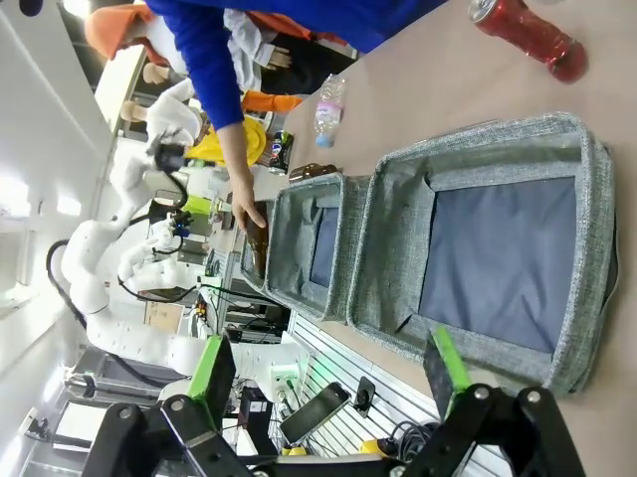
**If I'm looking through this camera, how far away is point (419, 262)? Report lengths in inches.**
17.7 inches

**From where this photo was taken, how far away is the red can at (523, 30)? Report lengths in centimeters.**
24.2 centimeters

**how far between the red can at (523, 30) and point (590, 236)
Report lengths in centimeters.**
19.0 centimeters

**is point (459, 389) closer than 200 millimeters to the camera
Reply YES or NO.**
YES

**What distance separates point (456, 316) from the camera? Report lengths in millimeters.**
380 millimeters

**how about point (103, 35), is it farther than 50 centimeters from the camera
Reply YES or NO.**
YES

